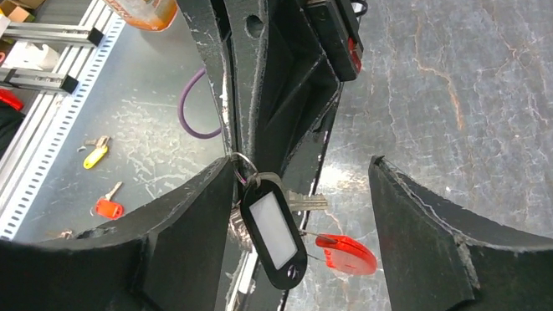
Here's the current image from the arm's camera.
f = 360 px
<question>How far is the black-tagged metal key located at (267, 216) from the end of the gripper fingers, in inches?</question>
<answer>Distance is 1 inch.</answer>
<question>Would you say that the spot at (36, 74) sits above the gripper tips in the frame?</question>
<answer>Yes.</answer>
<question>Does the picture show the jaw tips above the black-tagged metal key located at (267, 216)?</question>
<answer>Yes.</answer>
